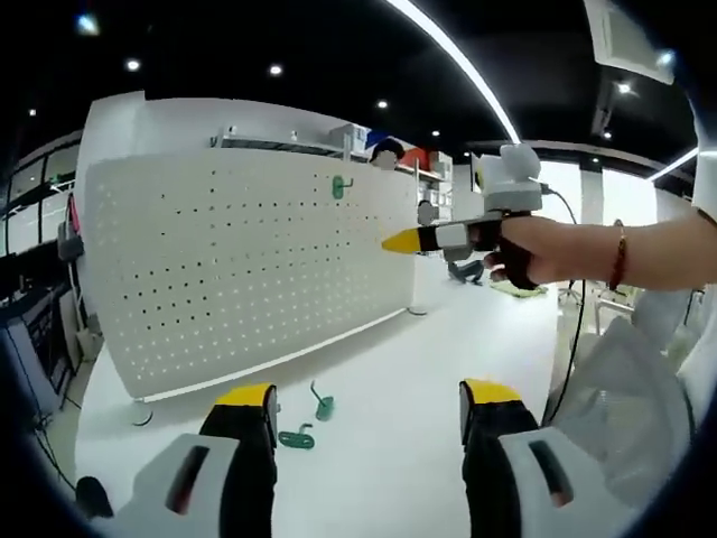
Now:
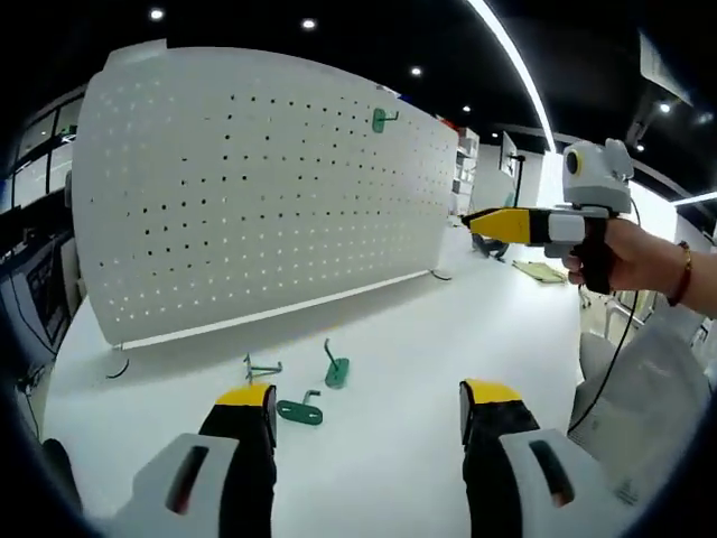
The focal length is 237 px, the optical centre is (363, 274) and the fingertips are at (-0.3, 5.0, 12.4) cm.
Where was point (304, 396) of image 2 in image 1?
[299, 428]
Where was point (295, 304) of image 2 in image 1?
[285, 355]
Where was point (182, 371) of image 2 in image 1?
[196, 419]
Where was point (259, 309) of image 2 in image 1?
[256, 363]
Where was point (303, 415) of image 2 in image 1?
[298, 441]
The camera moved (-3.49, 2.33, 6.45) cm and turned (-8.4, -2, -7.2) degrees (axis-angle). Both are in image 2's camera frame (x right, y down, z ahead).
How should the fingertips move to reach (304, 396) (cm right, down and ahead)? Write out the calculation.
Match in image 1: (299, 428)
Lens distortion: too large to triangulate
Depth by eye ≈ 22.0 cm
Right of the camera ≈ -6.2 cm
Down from the camera ≈ 12.7 cm
Offset = (right, down, depth) - fingertips = (-6.2, 12.7, 22.0) - (-0.3, 5.0, 12.4) = (-5.9, 7.7, 9.6) cm
If I closed now, would that point be between the fingertips? no
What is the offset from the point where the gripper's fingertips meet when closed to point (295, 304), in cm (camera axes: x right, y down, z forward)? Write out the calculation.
Match in image 1: (285, 355)
Lens distortion: small
Without the rotation = (285, 355) rotated by (8.4, 2, 7.2) degrees = (290, 308)
Shift in x = 290 - 295 = -5 px, too small to triangulate
Depth by eye ≈ 36.9 cm
Right of the camera ≈ -11.0 cm
Down from the camera ≈ 4.8 cm
Offset = (right, down, depth) - fingertips = (-11.0, 4.8, 36.9) - (-0.3, 5.0, 12.4) = (-10.7, -0.2, 24.5) cm
If I closed now, would that point be between the fingertips? no
